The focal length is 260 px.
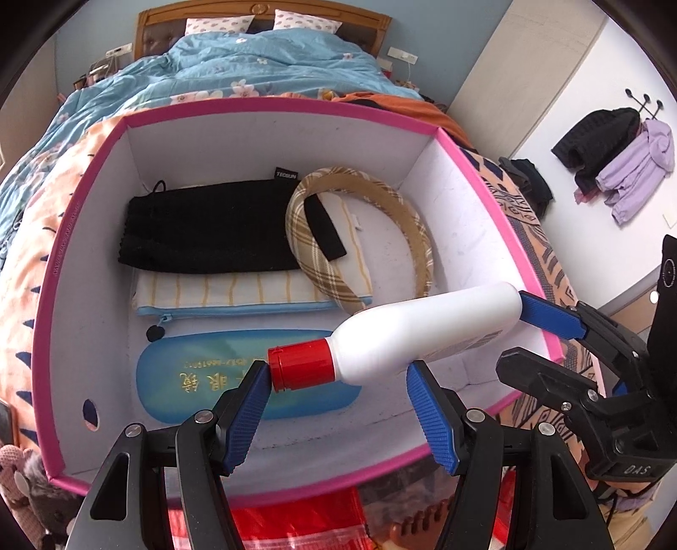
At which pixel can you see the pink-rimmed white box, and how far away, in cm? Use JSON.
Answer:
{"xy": [275, 110], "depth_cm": 16.3}

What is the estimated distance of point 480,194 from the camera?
0.18 meters

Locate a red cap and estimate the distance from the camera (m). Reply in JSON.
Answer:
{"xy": [301, 364], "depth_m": 0.114}

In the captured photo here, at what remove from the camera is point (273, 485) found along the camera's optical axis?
0.07 meters

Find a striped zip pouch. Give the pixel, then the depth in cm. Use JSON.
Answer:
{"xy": [237, 292], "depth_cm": 17.5}

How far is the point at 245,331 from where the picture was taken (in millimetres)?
155

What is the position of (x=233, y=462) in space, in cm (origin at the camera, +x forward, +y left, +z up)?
(6.3, 3.2, -5.0)

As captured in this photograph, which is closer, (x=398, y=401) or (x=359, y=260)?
(x=398, y=401)

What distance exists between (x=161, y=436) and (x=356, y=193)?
263 mm

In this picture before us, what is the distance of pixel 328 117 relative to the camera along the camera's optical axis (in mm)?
182

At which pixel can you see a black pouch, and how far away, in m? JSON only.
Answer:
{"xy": [212, 224], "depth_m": 0.175}

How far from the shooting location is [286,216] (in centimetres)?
19.0

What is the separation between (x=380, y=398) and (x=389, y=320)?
0.10 m

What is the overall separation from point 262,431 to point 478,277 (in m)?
0.21

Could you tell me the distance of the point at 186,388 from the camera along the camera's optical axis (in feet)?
0.41

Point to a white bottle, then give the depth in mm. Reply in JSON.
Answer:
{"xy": [427, 330], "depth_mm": 118}

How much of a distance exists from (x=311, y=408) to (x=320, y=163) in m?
0.21

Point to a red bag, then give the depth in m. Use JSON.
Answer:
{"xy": [296, 521], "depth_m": 0.112}

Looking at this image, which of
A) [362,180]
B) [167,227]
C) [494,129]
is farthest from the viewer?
[494,129]

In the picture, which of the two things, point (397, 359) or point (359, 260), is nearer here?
point (397, 359)

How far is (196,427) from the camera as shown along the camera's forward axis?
65 millimetres

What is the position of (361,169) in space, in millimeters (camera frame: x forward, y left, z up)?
(247, -22, 134)

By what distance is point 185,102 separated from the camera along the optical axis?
12.9 cm
